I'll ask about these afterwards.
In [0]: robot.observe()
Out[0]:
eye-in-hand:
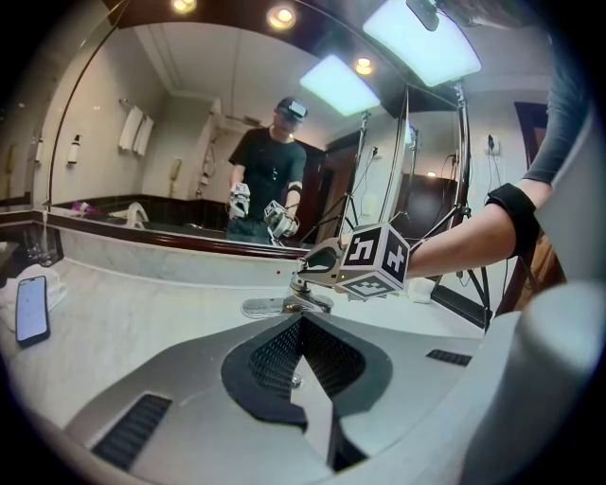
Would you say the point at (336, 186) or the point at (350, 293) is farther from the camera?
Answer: The point at (336, 186).
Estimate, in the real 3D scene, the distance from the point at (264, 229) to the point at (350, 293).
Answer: 93.4 cm.
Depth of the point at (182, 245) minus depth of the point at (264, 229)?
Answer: -75.6 cm.
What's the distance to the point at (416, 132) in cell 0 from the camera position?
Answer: 67.5 cm.
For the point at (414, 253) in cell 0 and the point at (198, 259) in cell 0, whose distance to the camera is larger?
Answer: The point at (198, 259) in cell 0.
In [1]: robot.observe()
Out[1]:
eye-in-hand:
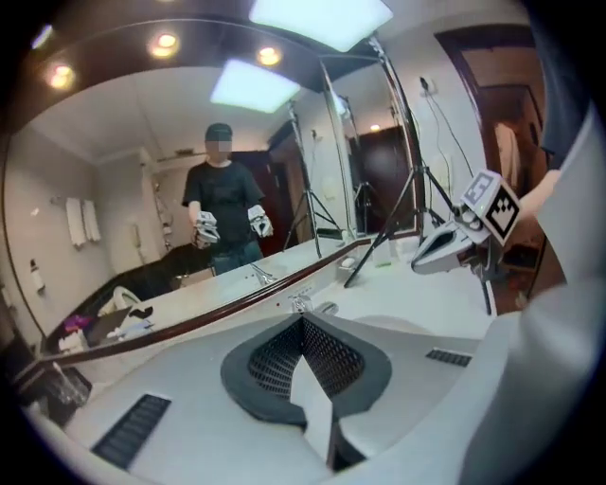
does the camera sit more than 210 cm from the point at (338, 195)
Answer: Nope.
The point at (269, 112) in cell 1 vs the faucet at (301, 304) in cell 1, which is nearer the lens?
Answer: The faucet at (301, 304) in cell 1.
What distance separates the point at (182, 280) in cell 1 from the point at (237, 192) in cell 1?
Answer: 160.4 cm.
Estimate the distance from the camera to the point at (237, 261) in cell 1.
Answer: 98.3 cm.
